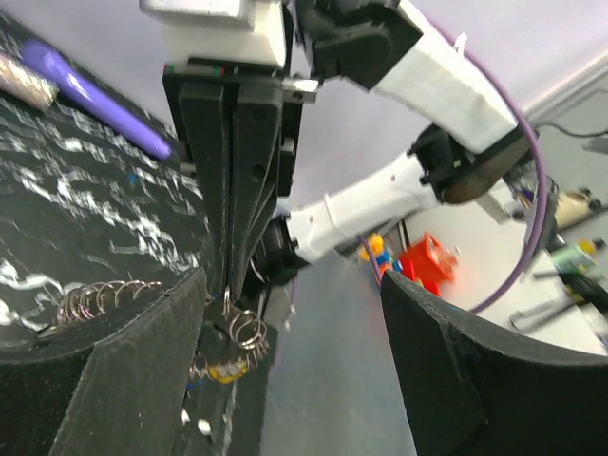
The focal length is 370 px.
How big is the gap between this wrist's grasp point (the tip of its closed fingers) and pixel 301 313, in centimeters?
55.0

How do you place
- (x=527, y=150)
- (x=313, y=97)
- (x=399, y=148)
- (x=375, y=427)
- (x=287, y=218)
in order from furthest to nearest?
(x=399, y=148)
(x=375, y=427)
(x=287, y=218)
(x=527, y=150)
(x=313, y=97)

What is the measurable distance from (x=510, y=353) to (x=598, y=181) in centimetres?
325.7

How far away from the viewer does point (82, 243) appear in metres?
0.461

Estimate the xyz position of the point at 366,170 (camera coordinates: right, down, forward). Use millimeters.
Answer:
(147, -129, 794)

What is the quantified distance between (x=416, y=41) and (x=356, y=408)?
590 millimetres

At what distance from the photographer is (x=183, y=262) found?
556mm

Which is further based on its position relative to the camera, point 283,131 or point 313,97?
point 283,131

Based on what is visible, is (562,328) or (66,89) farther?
(562,328)

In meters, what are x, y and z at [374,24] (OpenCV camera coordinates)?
(0.053, -0.142, 0.252)

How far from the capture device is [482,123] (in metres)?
0.370

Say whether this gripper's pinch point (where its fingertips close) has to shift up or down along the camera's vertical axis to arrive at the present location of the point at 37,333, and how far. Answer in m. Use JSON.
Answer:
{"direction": "down", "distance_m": 0.088}

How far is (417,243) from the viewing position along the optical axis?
2.673 metres

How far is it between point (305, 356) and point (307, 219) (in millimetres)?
257

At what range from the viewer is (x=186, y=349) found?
12.2 cm

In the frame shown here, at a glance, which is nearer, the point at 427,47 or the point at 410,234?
the point at 427,47

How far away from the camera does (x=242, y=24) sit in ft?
0.519

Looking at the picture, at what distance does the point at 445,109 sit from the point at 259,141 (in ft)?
0.755

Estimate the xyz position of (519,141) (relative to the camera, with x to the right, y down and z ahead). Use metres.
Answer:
(0.230, -0.093, 0.381)

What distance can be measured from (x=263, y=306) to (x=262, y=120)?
47.3 centimetres

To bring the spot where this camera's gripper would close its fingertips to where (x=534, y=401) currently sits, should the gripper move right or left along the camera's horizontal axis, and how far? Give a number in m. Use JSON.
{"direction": "right", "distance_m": 0.037}

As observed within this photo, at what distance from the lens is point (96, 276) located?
45.2 centimetres

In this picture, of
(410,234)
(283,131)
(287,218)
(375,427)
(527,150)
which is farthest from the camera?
(410,234)

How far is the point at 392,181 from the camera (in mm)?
470

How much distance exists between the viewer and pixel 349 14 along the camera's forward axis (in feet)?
0.804

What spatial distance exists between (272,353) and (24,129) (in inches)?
18.46

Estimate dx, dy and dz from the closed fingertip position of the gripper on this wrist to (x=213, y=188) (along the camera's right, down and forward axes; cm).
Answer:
(-4.4, -4.2, 5.7)
